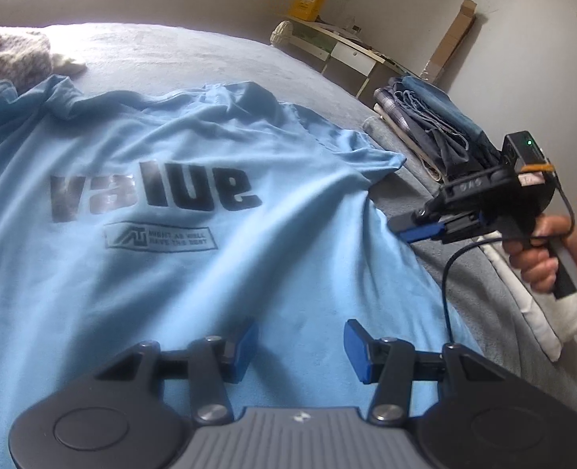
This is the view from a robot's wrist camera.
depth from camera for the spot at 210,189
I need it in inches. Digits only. 8.7
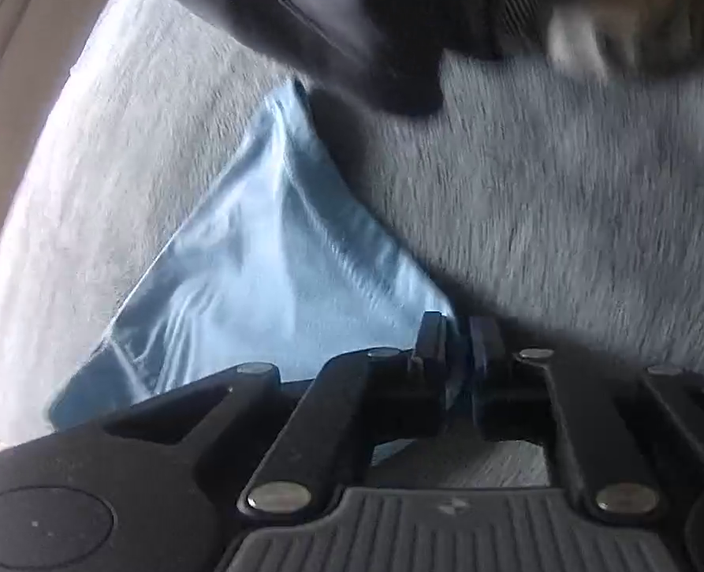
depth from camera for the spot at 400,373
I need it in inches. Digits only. 4.2
